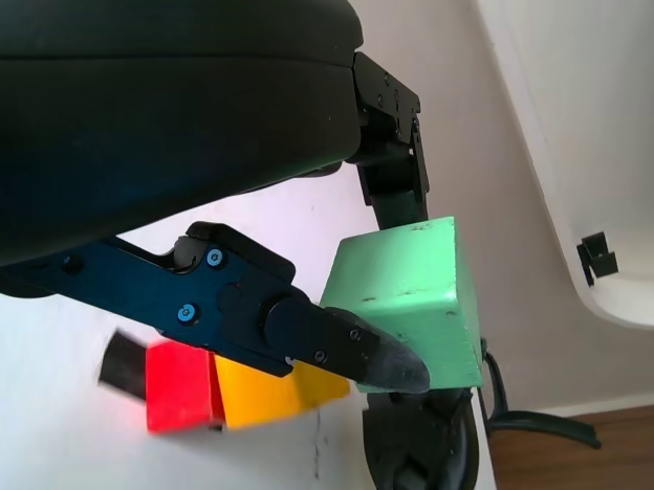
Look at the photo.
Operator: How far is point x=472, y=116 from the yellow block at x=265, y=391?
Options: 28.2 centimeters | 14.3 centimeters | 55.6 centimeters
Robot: 55.6 centimeters
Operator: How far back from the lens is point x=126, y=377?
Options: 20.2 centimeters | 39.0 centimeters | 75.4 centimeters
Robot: 20.2 centimeters
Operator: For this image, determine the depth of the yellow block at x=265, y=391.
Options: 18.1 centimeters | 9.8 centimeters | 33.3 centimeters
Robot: 18.1 centimeters
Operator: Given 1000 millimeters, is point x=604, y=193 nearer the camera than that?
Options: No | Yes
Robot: Yes
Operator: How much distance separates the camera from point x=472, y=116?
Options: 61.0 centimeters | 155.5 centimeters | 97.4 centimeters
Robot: 61.0 centimeters
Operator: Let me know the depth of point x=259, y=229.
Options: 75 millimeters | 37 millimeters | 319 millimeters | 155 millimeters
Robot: 319 millimeters
